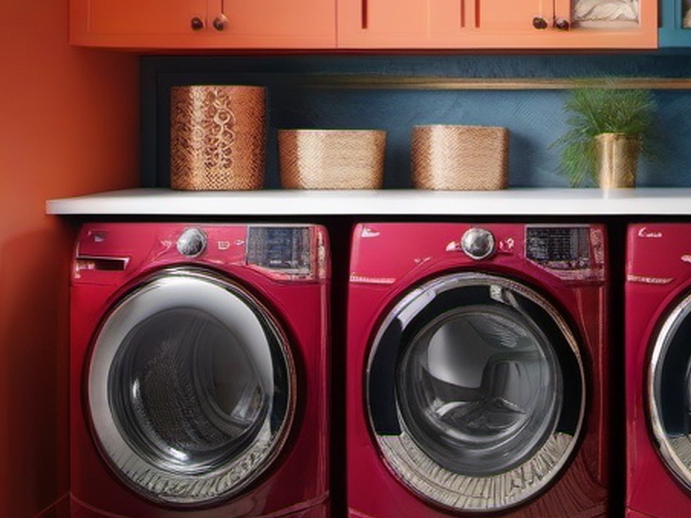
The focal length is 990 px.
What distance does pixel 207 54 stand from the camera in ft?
9.97

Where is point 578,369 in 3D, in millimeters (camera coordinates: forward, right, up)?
(2206, 527, -250)

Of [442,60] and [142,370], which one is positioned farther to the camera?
[442,60]

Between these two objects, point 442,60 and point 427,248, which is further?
point 442,60

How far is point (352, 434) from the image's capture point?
2.35 m

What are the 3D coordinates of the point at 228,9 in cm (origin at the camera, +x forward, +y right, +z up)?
(267, -30, 66)

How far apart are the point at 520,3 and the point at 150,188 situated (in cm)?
122

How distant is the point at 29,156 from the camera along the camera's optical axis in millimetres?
2496

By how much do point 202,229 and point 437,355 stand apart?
24.1 inches

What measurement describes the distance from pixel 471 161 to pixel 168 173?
0.98 metres

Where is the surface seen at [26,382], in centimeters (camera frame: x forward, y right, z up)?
(258, -75, -29)

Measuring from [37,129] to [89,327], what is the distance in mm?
509

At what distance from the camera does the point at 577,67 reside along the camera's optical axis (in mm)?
2860

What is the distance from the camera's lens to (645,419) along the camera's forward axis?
221 cm

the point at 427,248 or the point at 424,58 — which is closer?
the point at 427,248

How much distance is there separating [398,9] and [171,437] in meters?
1.20

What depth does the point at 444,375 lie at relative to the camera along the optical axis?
2.33 meters

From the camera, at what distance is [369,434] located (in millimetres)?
2331

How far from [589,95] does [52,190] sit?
1.44m

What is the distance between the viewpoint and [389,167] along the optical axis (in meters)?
2.99

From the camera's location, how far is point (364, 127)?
3.01m
